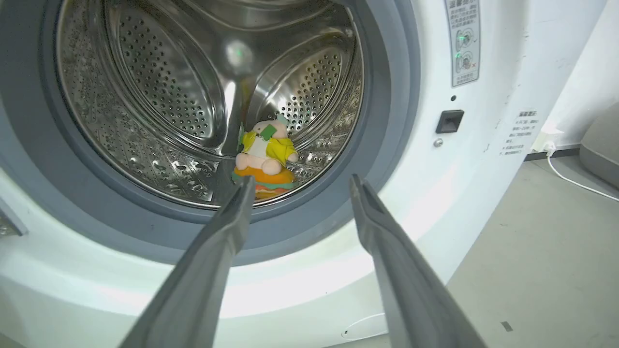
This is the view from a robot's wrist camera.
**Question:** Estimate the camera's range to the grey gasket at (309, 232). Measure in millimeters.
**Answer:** around 268mm

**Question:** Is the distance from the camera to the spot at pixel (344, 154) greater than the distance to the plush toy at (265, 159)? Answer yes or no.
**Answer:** no

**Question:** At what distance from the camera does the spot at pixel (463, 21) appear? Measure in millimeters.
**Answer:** around 167mm

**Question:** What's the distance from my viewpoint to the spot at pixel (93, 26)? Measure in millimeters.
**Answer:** around 404mm

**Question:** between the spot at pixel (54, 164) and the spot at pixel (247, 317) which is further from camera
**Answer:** the spot at pixel (247, 317)

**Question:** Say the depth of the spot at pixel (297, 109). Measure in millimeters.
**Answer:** around 602mm

